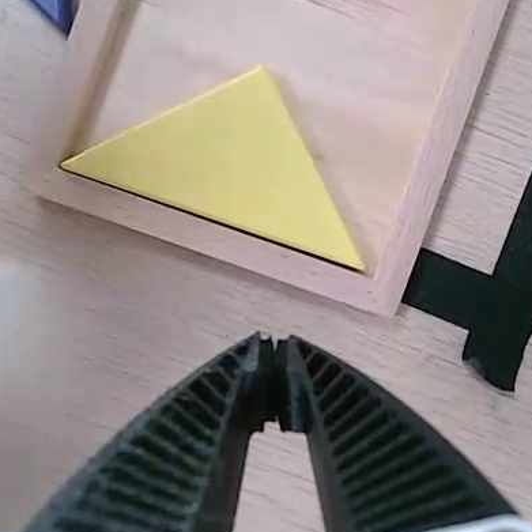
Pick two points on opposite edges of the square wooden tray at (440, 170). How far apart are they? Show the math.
True span ≈ 12.1 cm
Edge pixels: (81, 6), (460, 138)
Apparent span = sqrt((460 - 81)^2 + (138 - 6)^2) = 401 px
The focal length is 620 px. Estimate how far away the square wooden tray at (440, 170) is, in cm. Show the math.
Distance from the camera = focal length * true span / apparent span = 620 * 12.1 / 401 = 18.7 cm
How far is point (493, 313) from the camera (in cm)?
19.8
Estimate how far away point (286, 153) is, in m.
0.18
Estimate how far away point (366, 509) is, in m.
0.09
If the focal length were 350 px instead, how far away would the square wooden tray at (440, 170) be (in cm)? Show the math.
Distance from the camera = focal length * true span / apparent span = 350 * 12.1 / 401 = 10.6 cm
